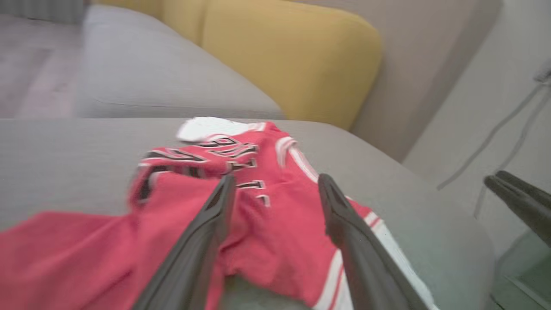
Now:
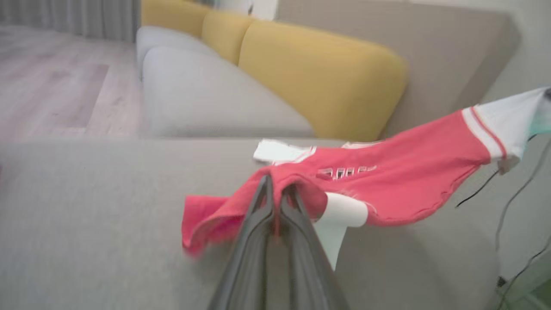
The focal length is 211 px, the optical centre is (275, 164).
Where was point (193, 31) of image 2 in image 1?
[153, 10]
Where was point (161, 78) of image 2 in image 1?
[95, 52]
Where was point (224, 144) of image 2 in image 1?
[149, 121]
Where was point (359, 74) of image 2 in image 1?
[328, 45]
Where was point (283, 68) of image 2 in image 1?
[247, 45]
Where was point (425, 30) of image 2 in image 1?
out of view
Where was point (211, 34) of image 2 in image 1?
[172, 13]
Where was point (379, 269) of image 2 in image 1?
hidden
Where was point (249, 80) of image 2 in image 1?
[209, 59]
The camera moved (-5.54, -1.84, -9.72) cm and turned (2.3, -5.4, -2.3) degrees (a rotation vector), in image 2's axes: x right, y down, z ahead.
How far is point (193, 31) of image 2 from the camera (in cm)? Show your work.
Match in image 1: (153, 10)
Lens distortion: too large to triangulate
Estimated depth ~ 232.5 cm
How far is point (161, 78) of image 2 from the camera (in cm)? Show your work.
Match in image 1: (95, 52)
Lens distortion: too large to triangulate
Estimated depth ~ 81.3 cm
